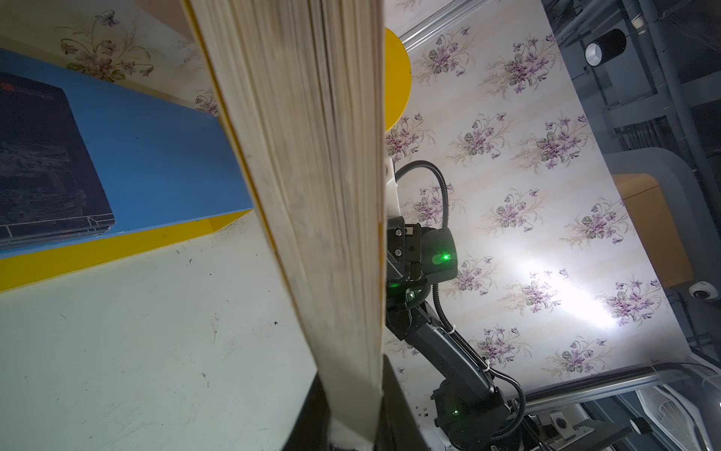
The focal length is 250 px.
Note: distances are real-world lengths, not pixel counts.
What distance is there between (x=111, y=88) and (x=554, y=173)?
947 millimetres

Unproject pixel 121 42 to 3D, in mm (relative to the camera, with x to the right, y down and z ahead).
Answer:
(-349, -251, 375)

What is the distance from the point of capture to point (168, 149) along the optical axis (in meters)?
0.398

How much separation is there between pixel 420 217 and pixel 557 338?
1.695ft

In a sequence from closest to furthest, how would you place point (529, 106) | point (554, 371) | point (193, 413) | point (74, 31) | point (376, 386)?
point (376, 386) → point (74, 31) → point (193, 413) → point (529, 106) → point (554, 371)

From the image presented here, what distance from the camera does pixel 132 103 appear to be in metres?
0.371

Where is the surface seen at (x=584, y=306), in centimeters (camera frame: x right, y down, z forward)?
(64.8, 22.2, 71.4)

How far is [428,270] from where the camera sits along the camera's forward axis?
36.0 cm

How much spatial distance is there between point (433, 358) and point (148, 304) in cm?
47.3

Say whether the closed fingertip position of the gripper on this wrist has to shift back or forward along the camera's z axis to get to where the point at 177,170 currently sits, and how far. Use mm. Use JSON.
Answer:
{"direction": "forward", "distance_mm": 305}

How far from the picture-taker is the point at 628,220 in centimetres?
66.6

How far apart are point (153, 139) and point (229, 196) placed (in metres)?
0.141

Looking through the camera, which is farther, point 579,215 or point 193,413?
point 579,215

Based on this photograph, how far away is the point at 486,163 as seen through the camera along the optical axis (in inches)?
28.41

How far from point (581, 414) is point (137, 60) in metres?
1.302

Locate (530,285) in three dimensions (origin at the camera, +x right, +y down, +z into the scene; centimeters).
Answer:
(51.3, 17.4, 74.0)

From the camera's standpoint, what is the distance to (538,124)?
2.234ft

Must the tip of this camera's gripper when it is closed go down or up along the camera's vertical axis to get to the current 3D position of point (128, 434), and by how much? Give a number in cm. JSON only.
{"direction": "down", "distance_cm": 21.3}

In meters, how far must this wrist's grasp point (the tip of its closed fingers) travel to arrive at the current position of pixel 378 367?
0.033

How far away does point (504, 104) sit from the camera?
69.0 centimetres

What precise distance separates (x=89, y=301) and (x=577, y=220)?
1046 millimetres

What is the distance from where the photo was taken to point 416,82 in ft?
2.377

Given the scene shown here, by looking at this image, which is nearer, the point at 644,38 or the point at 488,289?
the point at 488,289

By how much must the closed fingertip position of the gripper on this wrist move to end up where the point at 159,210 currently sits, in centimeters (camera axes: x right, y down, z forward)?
(-26.8, -6.6, 25.1)

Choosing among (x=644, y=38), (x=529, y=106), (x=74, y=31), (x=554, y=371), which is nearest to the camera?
(x=74, y=31)

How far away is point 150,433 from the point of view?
356mm

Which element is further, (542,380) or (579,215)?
(542,380)
